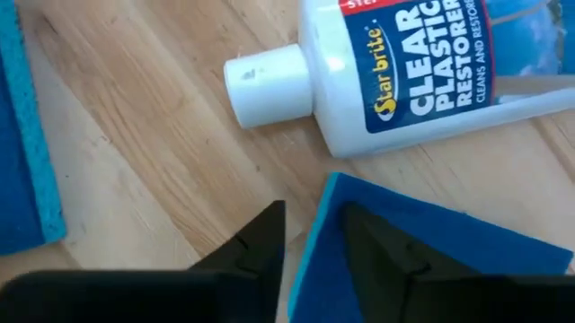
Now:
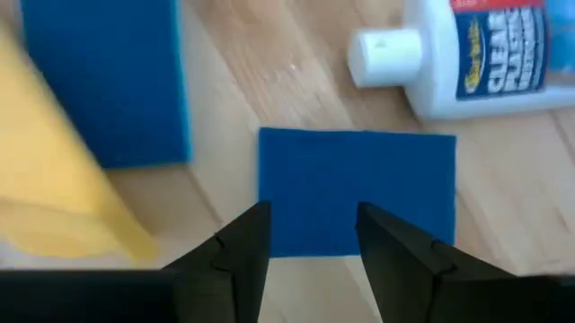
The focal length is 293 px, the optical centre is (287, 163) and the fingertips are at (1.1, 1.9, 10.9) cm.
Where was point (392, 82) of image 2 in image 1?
[283, 118]
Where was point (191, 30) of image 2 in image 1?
[44, 82]
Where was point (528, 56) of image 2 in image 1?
[463, 61]
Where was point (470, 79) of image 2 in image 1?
[381, 103]
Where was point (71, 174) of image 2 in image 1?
out of view
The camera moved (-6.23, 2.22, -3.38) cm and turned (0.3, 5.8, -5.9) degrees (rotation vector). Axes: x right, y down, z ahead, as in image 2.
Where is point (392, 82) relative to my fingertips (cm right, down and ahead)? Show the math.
In image 1: (283, 118)
Lens distortion: small
Without the rotation = (283, 118) rotated by (-0.3, -5.8, 5.9) degrees = (258, 118)
Shift in x = 258 − 392 = -134 px
Pixels from centre = 258 − 287 = -29 px
Depth = (focal length × move right − pixels from centre × move ahead) ÷ shift = (293 × (-6.23) − (-29) × (-3.38)) ÷ (-134) = (-1825.39 − 98.02) ÷ (-134) = -1923.41 ÷ (-134) = 14.4 cm
Right of the camera = (x − centre x) × depth ÷ focal length = (392 − 287) × 14.4 ÷ 293 = 5.2 cm
Down from the camera = (y − centre y) × depth ÷ focal length = (82 − 163) × 14.4 ÷ 293 = -4.0 cm
Offset = (right, down, depth) − fingertips = (5.2, -4.0, 14.4) − (1.1, 1.9, 10.9) = (4.1, -5.9, 3.5) cm
Between the fingers? no
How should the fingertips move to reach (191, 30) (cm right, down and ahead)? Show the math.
In image 1: (44, 82)
Lens distortion: small
Without the rotation = (44, 82) rotated by (-0.3, -5.8, 5.9) degrees = (1, 48)
Shift in x = 1 − 191 = -190 px
Pixels from centre = 1 − 287 = -286 px
Depth = (focal length × move right − pixels from centre × move ahead) ÷ shift = (293 × (-6.23) − (-286) × (-3.38)) ÷ (-190) = (-1825.39 − 966.68) ÷ (-190) = -2792.07 ÷ (-190) = 14.7 cm
Right of the camera = (x − centre x) × depth ÷ focal length = (191 − 287) × 14.7 ÷ 293 = -4.8 cm
Down from the camera = (y − centre y) × depth ÷ focal length = (30 − 163) × 14.7 ÷ 293 = -6.7 cm
Offset = (right, down, depth) − fingertips = (-4.8, -6.7, 14.7) − (1.1, 1.9, 10.9) = (-5.9, -8.6, 3.8) cm
Between the fingers? no
